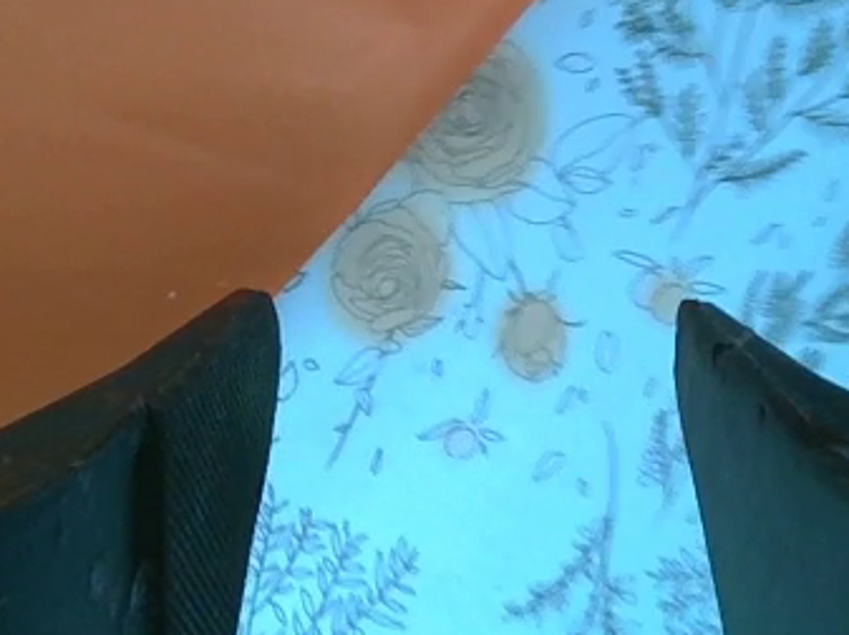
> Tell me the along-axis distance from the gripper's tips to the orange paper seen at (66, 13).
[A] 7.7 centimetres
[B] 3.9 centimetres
A
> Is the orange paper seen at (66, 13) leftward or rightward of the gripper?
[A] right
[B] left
B
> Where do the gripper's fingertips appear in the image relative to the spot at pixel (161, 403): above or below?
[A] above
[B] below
A
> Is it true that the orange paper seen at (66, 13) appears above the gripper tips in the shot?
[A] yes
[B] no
A
